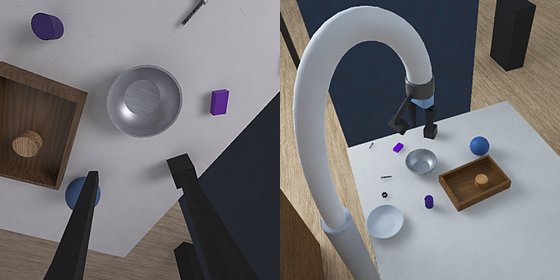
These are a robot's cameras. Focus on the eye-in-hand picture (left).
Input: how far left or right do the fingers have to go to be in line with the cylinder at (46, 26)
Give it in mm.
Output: Left 98 millimeters
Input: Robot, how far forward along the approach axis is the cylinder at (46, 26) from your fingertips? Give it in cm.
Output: 14.7 centimeters
